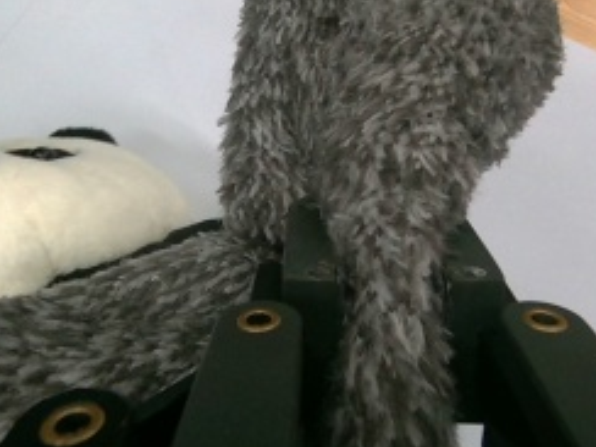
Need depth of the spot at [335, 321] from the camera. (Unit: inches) 3.1in.
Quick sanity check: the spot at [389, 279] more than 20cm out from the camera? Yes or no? No.
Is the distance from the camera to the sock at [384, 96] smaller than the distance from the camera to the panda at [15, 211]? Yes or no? Yes.
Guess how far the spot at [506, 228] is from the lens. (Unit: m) 0.272m.
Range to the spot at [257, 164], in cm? 10.7cm.
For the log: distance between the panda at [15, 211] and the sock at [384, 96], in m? 0.154m.
